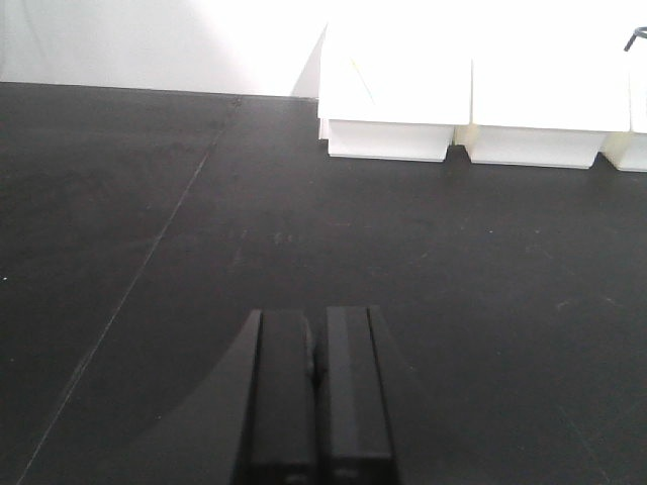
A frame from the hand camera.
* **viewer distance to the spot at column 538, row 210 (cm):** 46.9
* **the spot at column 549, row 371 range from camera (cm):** 30.8
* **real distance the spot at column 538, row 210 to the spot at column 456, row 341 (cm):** 20.4
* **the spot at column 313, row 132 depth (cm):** 61.4
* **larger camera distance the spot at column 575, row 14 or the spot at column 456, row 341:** spot at column 575, row 14
